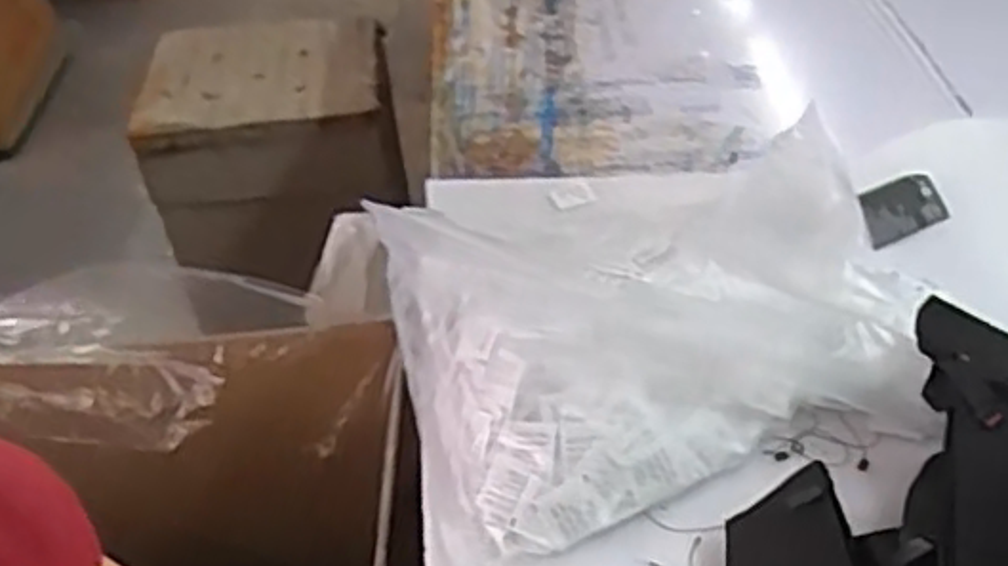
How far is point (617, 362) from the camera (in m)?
0.789
